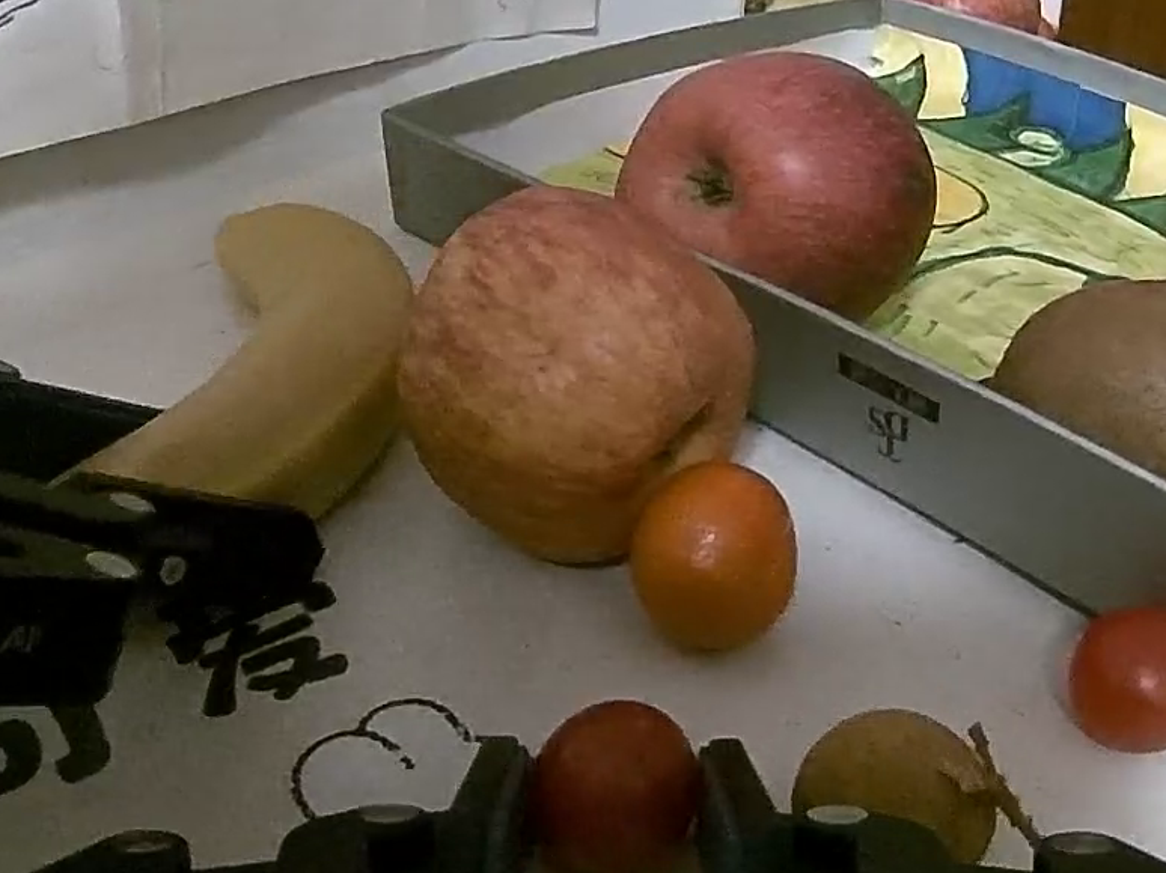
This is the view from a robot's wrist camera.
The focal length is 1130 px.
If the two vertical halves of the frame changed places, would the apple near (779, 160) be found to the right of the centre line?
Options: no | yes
no
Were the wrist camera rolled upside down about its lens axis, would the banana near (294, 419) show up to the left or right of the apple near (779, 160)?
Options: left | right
right
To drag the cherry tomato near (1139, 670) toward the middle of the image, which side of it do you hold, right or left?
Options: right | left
left
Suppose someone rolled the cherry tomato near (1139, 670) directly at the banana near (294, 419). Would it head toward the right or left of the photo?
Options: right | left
left
